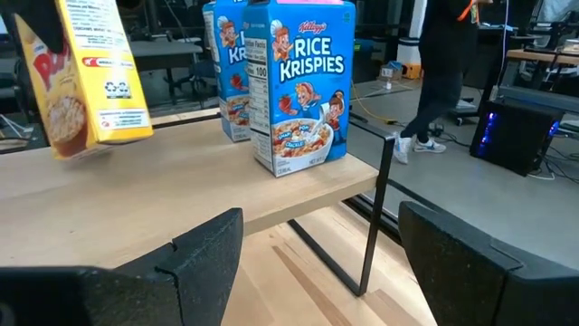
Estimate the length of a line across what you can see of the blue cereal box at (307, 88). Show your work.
Real span ≈ 7.9 cm
Edges: (250, 88), (349, 88)
Span in pixels = 349 − 250 = 99 px
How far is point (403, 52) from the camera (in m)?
5.126
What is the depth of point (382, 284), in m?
0.320
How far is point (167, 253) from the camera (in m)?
0.066
